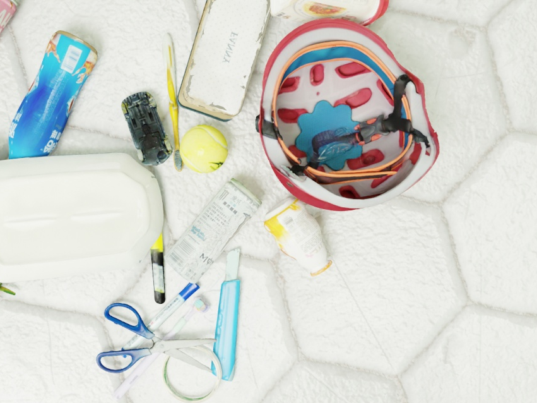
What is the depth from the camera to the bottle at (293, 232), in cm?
79.2
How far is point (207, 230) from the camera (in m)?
0.762
